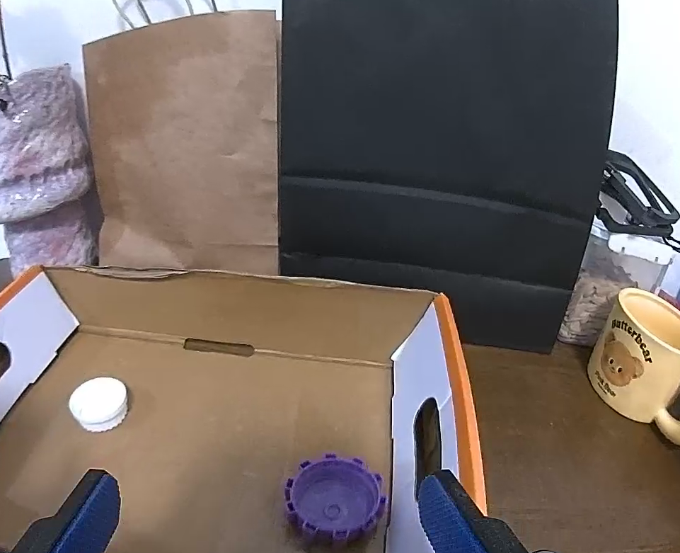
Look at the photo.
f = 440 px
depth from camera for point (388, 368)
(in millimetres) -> Maybe 323 millimetres.
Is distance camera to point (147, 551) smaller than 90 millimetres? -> No.
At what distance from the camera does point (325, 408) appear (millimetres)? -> Close to 282 millimetres.
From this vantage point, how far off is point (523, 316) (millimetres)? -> About 350 millimetres from the camera.
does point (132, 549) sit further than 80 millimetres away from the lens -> Yes.
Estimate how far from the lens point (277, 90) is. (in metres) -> 0.342 metres or so.
